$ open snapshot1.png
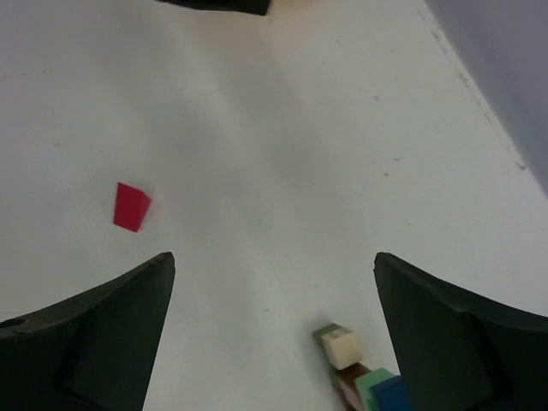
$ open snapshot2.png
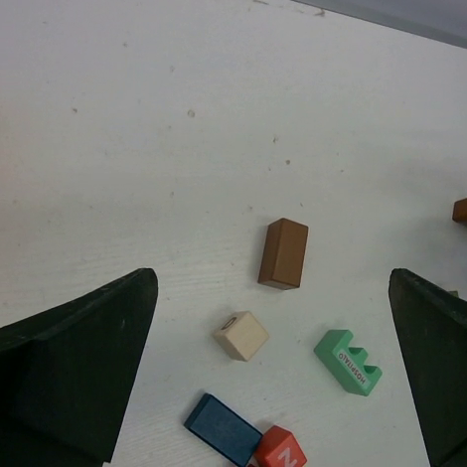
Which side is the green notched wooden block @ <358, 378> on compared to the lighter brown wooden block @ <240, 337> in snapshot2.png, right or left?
right
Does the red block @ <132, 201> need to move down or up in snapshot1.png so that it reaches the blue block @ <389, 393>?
down
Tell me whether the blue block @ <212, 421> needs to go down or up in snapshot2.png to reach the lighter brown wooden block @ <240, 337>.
up
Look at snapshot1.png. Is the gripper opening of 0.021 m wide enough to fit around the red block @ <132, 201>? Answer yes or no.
no
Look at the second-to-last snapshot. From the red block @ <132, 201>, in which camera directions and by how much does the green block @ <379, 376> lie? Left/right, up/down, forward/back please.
right 0.249 m, down 0.152 m, back 0.084 m
